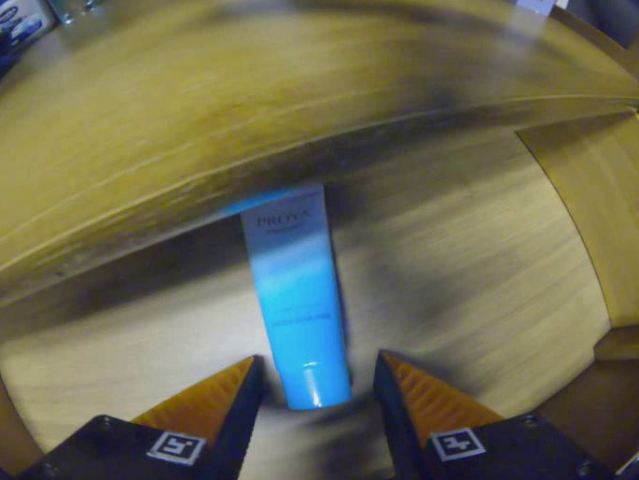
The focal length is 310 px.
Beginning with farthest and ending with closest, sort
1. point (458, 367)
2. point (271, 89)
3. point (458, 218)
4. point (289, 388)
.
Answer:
point (458, 218) → point (458, 367) → point (289, 388) → point (271, 89)

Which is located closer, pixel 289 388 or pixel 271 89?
pixel 271 89

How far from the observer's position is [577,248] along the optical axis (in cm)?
15.2

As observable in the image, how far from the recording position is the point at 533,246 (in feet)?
0.50

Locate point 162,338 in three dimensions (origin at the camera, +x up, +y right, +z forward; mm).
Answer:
(-58, -82, 137)

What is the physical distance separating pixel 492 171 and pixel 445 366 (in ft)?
0.45

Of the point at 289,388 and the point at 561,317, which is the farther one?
the point at 561,317

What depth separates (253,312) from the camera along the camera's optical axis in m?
0.14

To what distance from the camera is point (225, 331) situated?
5.47 inches

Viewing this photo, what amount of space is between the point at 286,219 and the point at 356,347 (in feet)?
0.25

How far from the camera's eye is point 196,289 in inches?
5.72

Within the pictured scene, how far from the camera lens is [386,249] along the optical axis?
0.15 meters

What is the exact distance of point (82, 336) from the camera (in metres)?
0.14

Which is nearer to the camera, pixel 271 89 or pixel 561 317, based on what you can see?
pixel 271 89

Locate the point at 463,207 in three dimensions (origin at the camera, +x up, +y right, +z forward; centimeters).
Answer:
(2.2, 8.2, 16.0)

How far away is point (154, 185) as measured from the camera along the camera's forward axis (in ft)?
0.15

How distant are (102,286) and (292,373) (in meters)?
0.12

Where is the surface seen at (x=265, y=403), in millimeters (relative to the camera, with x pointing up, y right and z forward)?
(-93, -27, 129)

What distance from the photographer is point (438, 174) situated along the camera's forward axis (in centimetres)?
16.6

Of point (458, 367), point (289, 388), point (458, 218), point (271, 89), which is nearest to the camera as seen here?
point (271, 89)

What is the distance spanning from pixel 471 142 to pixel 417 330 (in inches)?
5.49

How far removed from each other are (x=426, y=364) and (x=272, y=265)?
3.73 inches

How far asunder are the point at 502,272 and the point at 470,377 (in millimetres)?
69
